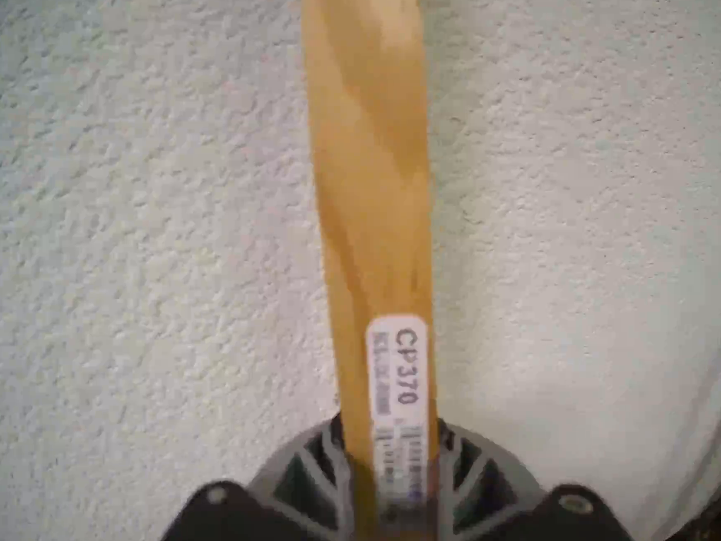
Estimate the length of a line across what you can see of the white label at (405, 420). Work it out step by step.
Actual size ≈ 1.1 cm
Opposite edges: (371, 422), (427, 420)
Size in the image = √((427 − 371)² + (422 − 420)²) = 56 px
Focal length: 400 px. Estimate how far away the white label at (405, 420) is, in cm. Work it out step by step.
Distance = focal length × actual size ÷ size in the image = 400 × 1.1 ÷ 56 = 7.9 cm
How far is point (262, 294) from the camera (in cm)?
13.4
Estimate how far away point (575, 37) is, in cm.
13.6
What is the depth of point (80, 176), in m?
0.098
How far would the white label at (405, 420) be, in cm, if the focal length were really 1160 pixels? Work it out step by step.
Distance = focal length × actual size ÷ size in the image = 1160 × 1.1 ÷ 56 = 22.8 cm
